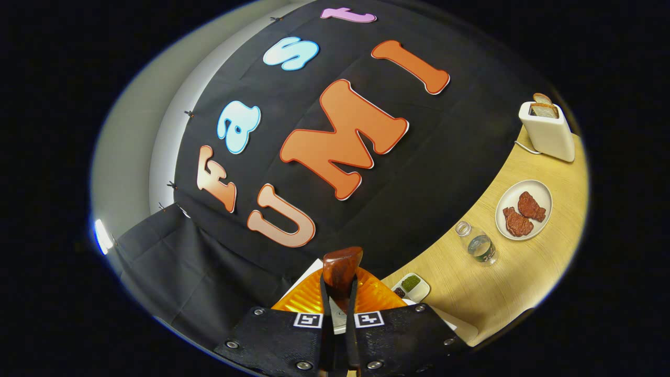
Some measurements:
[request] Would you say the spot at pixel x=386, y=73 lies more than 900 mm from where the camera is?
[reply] No.
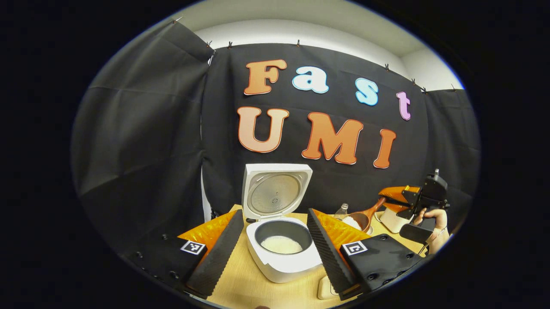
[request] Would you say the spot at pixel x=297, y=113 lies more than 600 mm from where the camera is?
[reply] Yes.
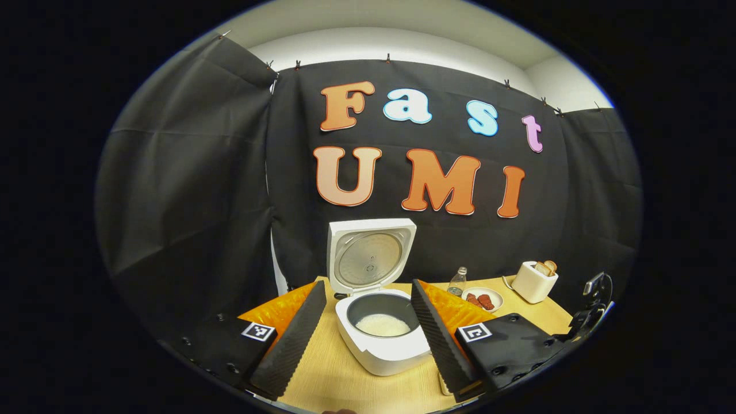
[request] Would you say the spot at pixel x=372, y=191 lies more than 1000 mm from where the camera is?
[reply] No.
